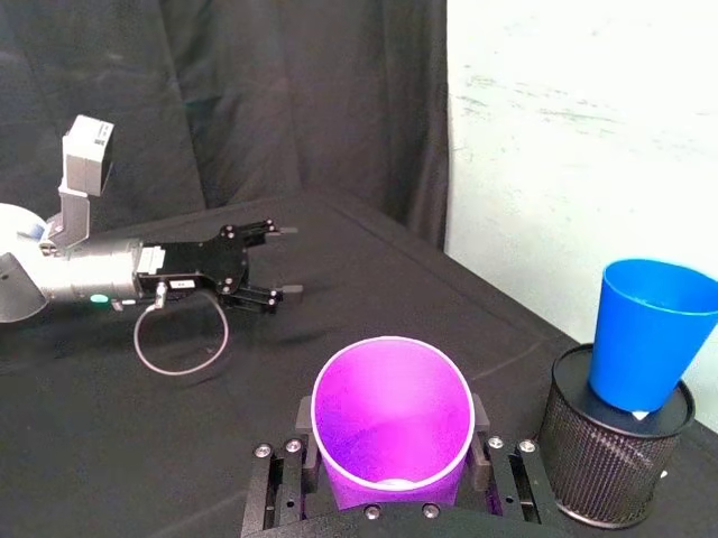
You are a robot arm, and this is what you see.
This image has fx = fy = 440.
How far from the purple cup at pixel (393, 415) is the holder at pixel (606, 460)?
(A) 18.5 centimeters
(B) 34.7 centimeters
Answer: A
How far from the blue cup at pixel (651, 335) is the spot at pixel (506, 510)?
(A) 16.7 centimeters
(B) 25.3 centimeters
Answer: A
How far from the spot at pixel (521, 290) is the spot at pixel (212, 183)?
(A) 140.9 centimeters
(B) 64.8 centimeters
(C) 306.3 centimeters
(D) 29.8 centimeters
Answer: B
